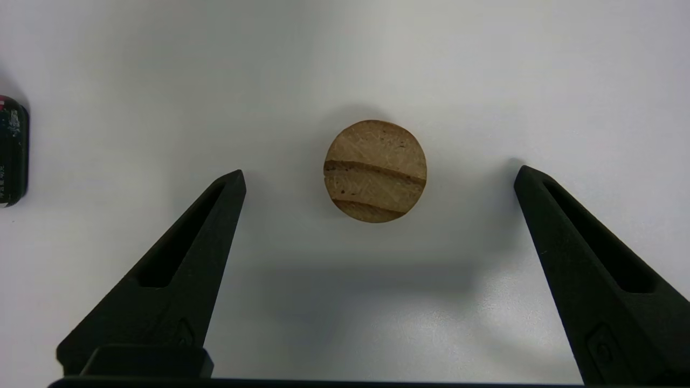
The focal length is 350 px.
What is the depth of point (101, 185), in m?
0.138
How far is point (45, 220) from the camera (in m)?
0.141
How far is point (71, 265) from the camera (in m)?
0.141
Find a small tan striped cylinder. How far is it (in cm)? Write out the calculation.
Location: (374, 166)
Edges: (326, 155), (423, 187)
Apparent span = √((423 - 326)² + (187 - 155)²) = 102 px
Physical span ≈ 3.2 cm
Distance = focal length · physical span / apparent span = 350 · 3.2 / 102 = 11.0 cm
